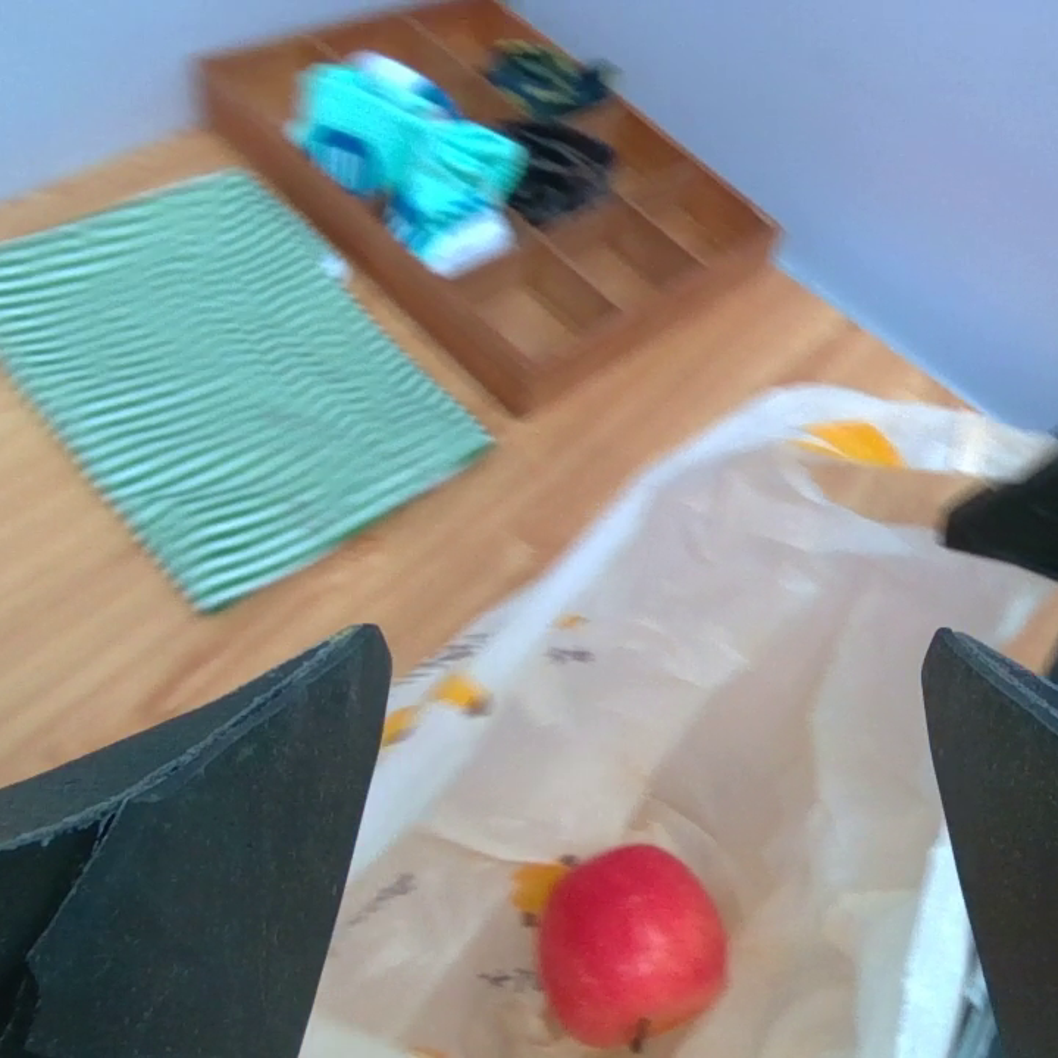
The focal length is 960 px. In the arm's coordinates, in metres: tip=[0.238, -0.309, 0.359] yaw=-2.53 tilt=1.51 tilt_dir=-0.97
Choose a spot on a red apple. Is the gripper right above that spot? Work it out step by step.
Red apple: at (629, 935)
Going straight down, the gripper lands at: (483, 1013)
Gap right in the image ≈ 0.049 m
Gap up in the image ≈ 0.021 m
Image right, in the arm's axes = (cos(yaw), sin(yaw)) = (cos(-2.53), sin(-2.53)) = (-0.819, -0.574)
Image up, in the arm's axes = (-sin(yaw), cos(yaw)) = (0.574, -0.819)
Move = gap right · image right + gap up · image up = 0.049 · (-0.819, -0.574) + 0.021 · (0.574, -0.819) = (-0.028, -0.045) m
Target = tip + move = (0.238, -0.309) + (-0.028, -0.045) = (0.210, -0.354) m
Distance to move = √((-0.028)² + (-0.045)²) = 0.053 m
Lined up (within 0.02 m)? 0.053 ≥ 0.02, so no
